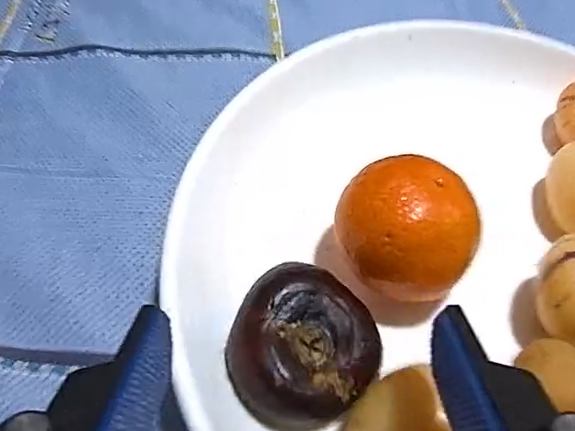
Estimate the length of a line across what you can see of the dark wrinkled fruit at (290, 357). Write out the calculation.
Physical span ≈ 4.3 cm
Edges: (246, 407), (350, 292)
Span in pixels = √((350 − 246)² + (407 − 292)²) = 155 px
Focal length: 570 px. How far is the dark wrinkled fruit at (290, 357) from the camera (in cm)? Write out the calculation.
Distance from the camera = focal length × physical span / span in pixels = 570 × 4.3 / 155 = 15.8 cm
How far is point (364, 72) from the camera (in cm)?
23.5
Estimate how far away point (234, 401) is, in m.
0.14
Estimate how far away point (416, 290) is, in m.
0.17
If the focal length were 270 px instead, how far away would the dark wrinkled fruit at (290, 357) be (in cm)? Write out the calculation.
Distance from the camera = focal length × physical span / span in pixels = 270 × 4.3 / 155 = 7.5 cm
